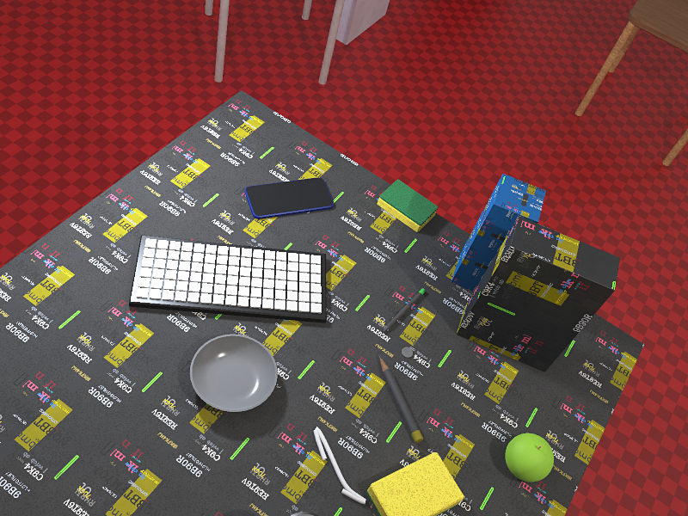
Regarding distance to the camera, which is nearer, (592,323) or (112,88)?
(592,323)

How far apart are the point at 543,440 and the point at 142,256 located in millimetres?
664

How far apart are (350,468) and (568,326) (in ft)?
1.255

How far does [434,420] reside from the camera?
1.115m

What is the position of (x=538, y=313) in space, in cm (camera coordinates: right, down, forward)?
(29.0, 8.2, 111.0)

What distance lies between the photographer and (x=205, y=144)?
136.0 centimetres

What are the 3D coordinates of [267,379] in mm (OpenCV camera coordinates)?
(-111, 177, 1085)

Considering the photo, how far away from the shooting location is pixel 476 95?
288.4 cm

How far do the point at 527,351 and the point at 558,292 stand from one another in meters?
0.156

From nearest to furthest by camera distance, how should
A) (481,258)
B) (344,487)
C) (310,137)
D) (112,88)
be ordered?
(344,487), (481,258), (310,137), (112,88)

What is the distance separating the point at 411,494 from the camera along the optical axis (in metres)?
1.009

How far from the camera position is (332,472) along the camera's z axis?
3.400 ft

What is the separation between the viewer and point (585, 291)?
3.423 ft

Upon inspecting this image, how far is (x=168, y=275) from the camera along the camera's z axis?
1155 millimetres

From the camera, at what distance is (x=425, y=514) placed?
0.996 metres

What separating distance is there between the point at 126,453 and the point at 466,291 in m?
0.608

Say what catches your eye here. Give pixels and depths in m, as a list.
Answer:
- box [537, 294]: 1.081 m
- marker [401, 402]: 1.108 m

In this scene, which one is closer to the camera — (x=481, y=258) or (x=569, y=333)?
(x=569, y=333)
